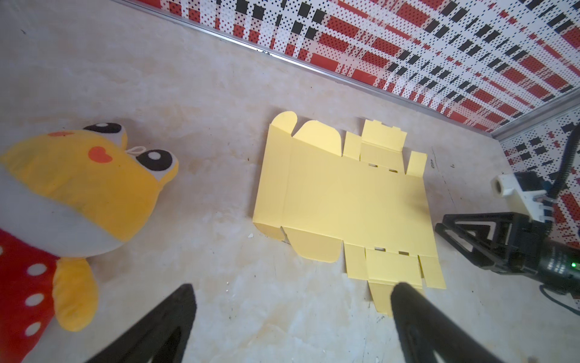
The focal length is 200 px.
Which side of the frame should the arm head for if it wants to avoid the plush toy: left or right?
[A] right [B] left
A
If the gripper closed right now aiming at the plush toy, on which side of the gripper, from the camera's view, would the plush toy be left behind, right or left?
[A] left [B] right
A
